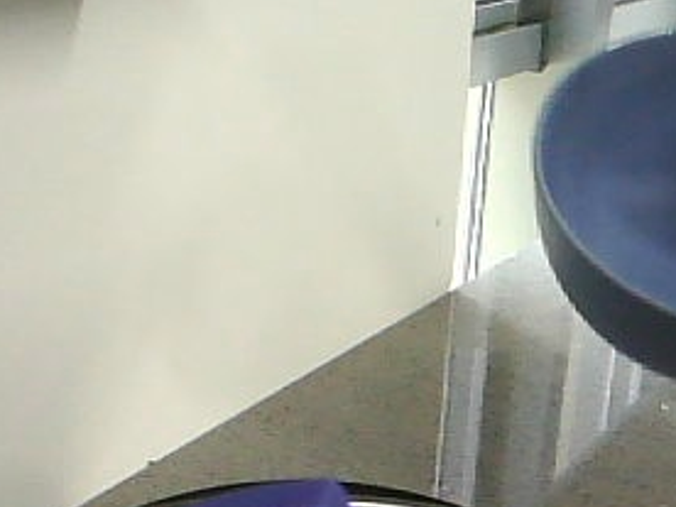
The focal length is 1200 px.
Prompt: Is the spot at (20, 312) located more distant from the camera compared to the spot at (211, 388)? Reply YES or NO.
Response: NO

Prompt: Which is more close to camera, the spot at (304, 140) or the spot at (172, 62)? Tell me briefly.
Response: The closer one is the spot at (172, 62).

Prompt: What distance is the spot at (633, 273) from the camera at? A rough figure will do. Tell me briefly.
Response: 17 inches or so.

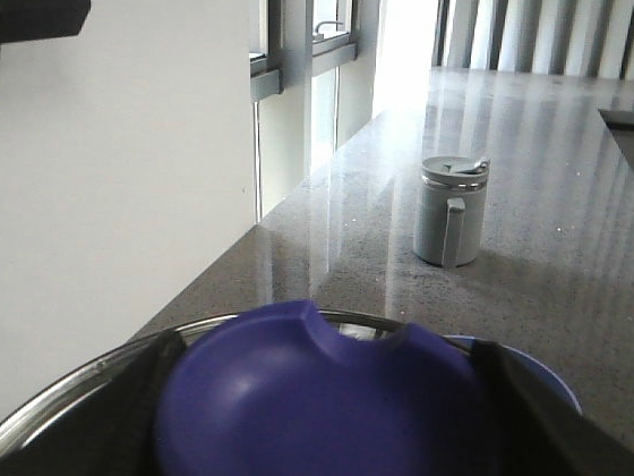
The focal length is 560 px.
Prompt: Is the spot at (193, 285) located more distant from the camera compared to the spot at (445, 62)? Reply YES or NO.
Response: NO

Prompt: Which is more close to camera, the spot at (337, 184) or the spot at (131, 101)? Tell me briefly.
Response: The closer one is the spot at (131, 101).

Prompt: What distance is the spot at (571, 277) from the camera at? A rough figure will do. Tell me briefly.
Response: 27 inches or so.

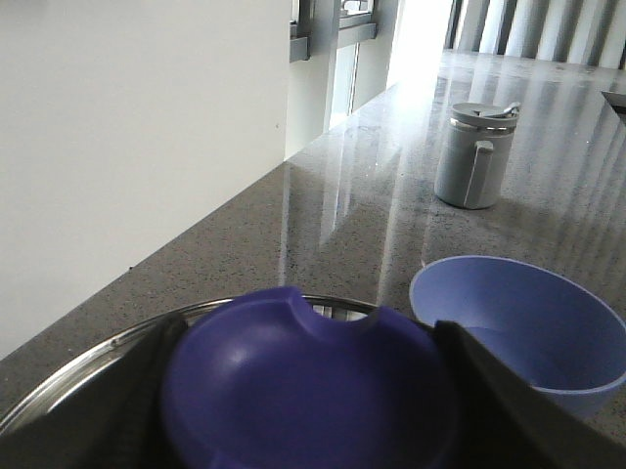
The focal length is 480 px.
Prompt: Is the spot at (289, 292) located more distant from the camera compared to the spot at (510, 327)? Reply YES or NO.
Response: NO

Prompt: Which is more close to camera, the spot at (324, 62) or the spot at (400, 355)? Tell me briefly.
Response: The closer one is the spot at (400, 355).

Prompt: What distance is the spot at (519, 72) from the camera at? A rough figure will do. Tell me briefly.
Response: 65 inches or so.

